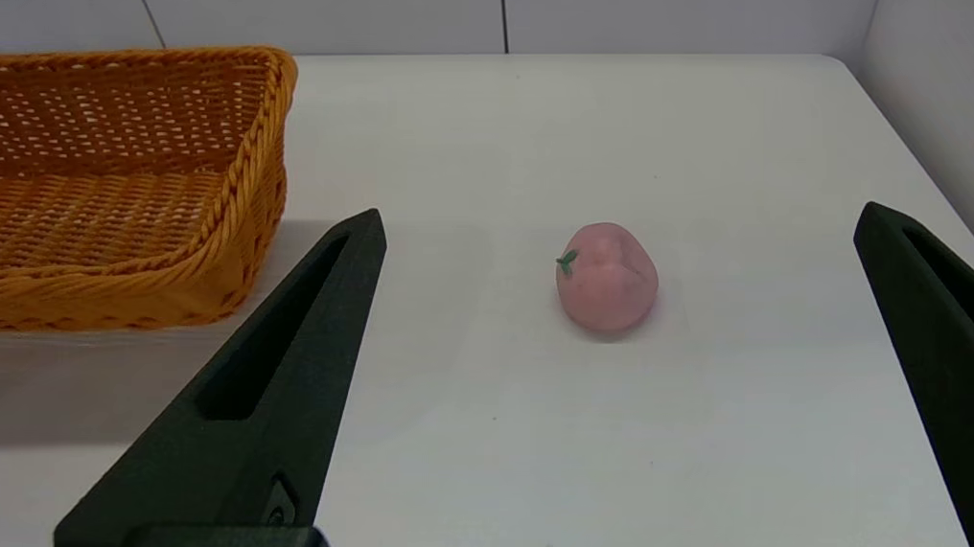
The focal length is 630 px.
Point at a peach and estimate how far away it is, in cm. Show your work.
Location: (607, 276)
Edge pixels: (566, 249), (649, 315)
Size in the image = sqrt((649 - 566)^2 + (315 - 249)^2) = 106 px
True size: about 7.8 cm
Distance from the camera = focal length * true size / size in the image = 630 * 7.8 / 106 = 46.4 cm
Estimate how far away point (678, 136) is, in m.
0.663
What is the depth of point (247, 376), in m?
0.093
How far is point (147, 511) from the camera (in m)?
0.068
